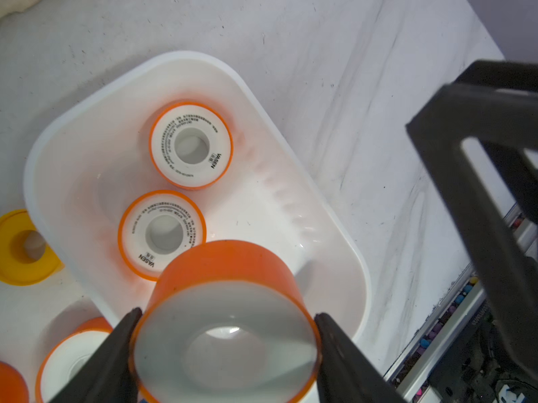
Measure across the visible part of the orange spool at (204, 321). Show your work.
Actual size: about 6.0 cm
Endpoints: (139, 321), (313, 321)
Apparent size = 313 - 139 = 174 px
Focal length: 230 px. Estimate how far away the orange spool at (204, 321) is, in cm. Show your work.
Distance = focal length * actual size / apparent size = 230 * 6.0 / 174 = 7.9 cm
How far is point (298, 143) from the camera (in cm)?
24.6
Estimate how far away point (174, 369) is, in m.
0.08
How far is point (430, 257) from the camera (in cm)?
26.7
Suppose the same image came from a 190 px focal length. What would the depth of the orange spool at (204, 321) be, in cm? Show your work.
Distance = focal length * actual size / apparent size = 190 * 6.0 / 174 = 6.6 cm
